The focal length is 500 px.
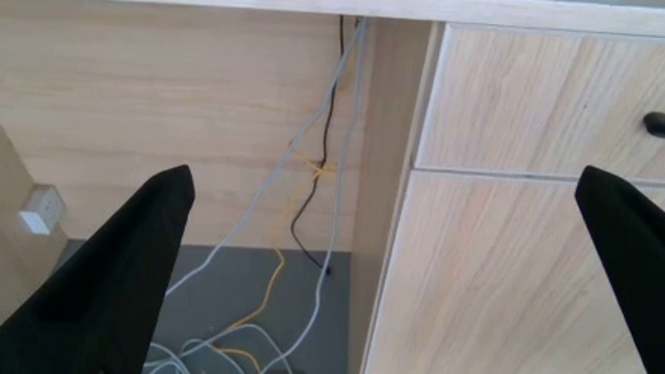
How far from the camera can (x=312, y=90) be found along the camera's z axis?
1023 mm

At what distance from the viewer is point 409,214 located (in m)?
0.48

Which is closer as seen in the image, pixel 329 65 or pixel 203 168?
pixel 329 65

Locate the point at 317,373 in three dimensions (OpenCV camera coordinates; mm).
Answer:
(-30, 451, 1196)

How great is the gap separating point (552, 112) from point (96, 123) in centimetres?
101.9

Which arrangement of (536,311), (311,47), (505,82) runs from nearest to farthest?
(505,82)
(536,311)
(311,47)

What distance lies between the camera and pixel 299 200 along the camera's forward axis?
4.140 feet

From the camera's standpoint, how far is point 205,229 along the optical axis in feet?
4.50

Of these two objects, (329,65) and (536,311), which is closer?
(536,311)

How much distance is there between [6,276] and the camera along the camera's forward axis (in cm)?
118.2

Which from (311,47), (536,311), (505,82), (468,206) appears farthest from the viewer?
(311,47)

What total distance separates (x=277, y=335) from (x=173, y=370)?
257 millimetres

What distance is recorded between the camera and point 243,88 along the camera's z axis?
1.03 metres

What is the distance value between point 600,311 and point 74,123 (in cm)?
108.3

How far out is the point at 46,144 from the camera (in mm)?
1188

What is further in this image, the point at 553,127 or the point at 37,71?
the point at 37,71

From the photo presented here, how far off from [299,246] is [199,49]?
61.7 cm

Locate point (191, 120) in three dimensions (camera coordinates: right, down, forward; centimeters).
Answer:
(-29.7, -14.0, 110.2)

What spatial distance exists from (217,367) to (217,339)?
67 millimetres

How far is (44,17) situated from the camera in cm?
95.2

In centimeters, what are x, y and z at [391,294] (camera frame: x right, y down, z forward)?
(7.2, 12.7, 57.7)

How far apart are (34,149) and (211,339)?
0.61 metres

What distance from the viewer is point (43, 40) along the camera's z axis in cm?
98.9
